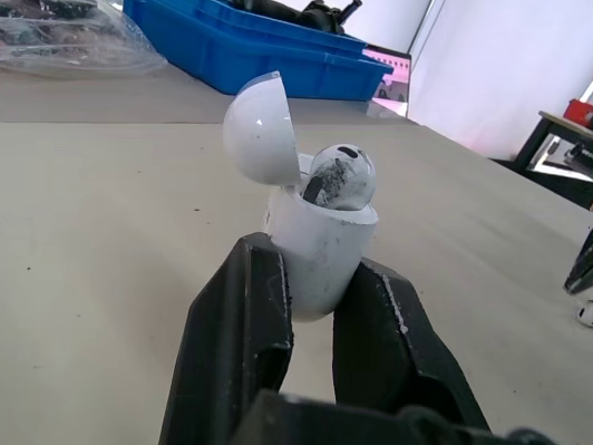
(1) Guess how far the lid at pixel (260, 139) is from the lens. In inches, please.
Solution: 2.9
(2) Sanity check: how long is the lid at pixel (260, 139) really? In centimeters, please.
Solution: 1.9
